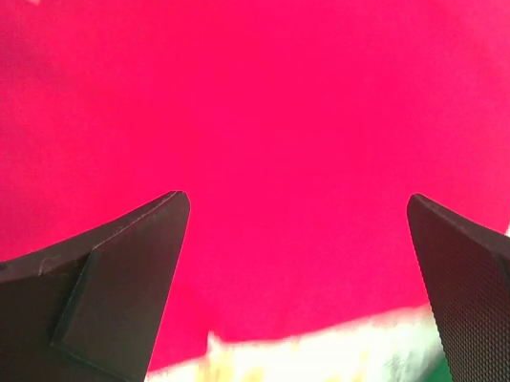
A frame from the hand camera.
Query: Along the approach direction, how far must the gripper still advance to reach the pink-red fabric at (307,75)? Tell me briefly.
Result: Roughly 15.1 cm ahead of the tips.
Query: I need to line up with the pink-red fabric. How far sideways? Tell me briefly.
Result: Roughly 0.7 cm to the right.
